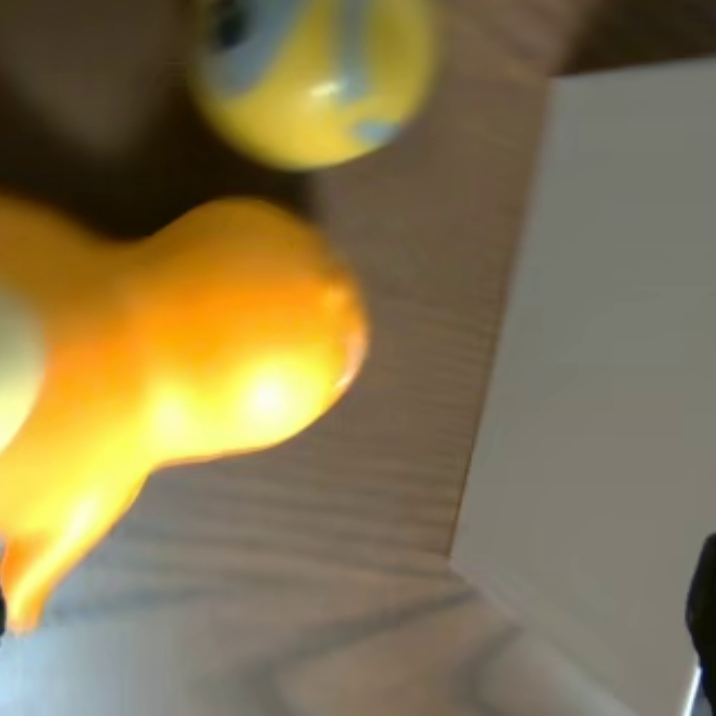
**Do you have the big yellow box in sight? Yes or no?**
No.

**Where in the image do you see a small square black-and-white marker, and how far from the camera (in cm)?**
Not in frame.

